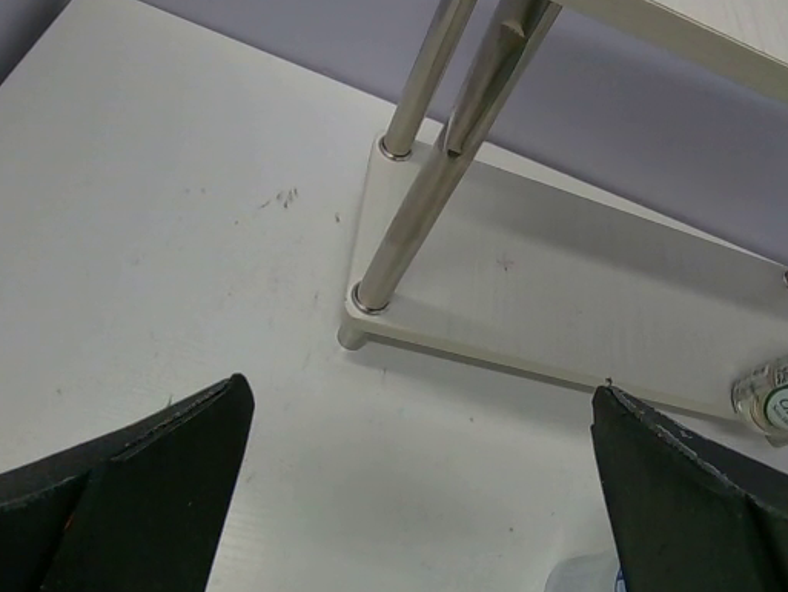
What's the approach distance from the fingertips to the shelf leg @ (526,14)? Answer in m. Number only.
0.174
Does the ray from the fingers go within 0.02 m of the shelf leg @ (526,14)?
no
